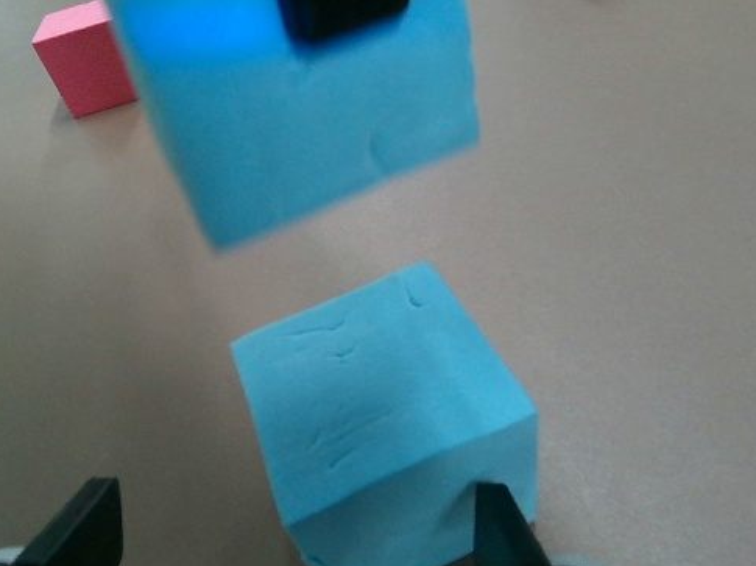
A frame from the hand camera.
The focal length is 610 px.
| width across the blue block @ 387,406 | 6 cm |
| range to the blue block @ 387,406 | 14 cm |
